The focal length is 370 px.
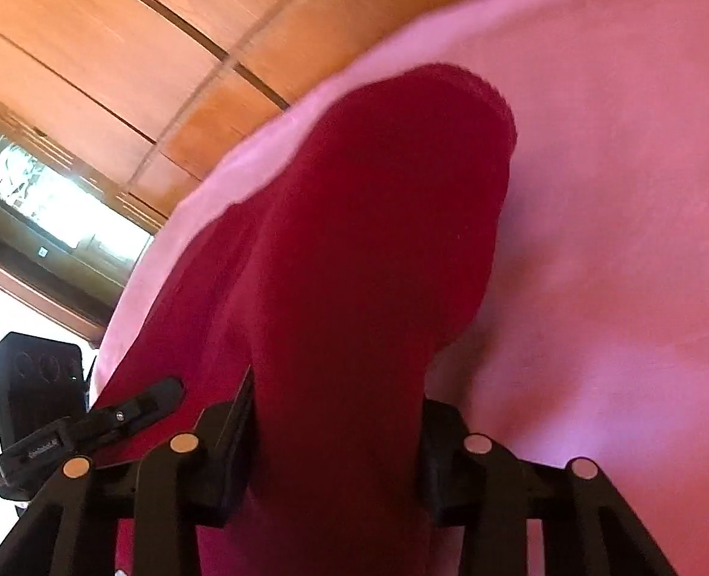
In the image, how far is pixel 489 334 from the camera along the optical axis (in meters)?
0.178

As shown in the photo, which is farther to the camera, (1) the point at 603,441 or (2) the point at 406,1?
(2) the point at 406,1

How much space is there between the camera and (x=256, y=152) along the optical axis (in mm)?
592

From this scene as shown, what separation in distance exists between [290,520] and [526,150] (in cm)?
23.8

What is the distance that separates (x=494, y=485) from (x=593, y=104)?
0.777 ft

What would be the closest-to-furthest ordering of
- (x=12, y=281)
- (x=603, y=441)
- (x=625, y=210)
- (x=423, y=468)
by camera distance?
(x=423, y=468) → (x=603, y=441) → (x=625, y=210) → (x=12, y=281)

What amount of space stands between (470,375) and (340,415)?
10.1 centimetres

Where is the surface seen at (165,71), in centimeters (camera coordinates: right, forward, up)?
(-34.7, 55.3, 41.0)

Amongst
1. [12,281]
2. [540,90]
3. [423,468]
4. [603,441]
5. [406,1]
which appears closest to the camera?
[423,468]

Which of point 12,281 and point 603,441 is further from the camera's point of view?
point 12,281

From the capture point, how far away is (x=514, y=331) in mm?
170

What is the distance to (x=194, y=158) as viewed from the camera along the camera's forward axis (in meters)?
0.808

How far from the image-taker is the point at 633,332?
5.01 inches

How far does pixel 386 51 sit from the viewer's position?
1.356 feet

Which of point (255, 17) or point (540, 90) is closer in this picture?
point (540, 90)

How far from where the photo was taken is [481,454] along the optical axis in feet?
0.259

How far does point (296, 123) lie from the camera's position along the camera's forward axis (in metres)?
0.519

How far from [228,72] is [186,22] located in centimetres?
12.4

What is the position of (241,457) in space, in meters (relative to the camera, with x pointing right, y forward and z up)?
(-0.028, 0.084, -0.043)

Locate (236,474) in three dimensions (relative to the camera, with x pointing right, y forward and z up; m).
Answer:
(-0.028, 0.079, -0.045)

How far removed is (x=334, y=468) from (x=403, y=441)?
0.020 m

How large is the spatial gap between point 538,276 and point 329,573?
6.30 inches

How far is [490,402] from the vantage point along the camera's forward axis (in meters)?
0.160
